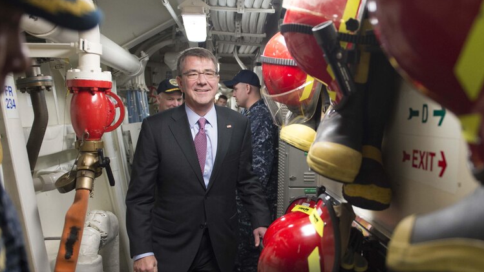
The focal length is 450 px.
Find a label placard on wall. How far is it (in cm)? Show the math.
Position in the image: (426, 160)
Endpoints: (389, 151), (457, 168)
Apparent size = sqrt((457 - 389)^2 + (168 - 151)^2) = 70 px
Real size ≈ 19.2 cm
Depth = focal length * real size / apparent size = 450 * 19.2 / 70 = 123.4 cm
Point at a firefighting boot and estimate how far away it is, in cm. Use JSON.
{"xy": [477, 249], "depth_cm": 65.7}
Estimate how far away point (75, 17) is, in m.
0.757
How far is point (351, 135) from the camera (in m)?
1.234
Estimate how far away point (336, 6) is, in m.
1.216
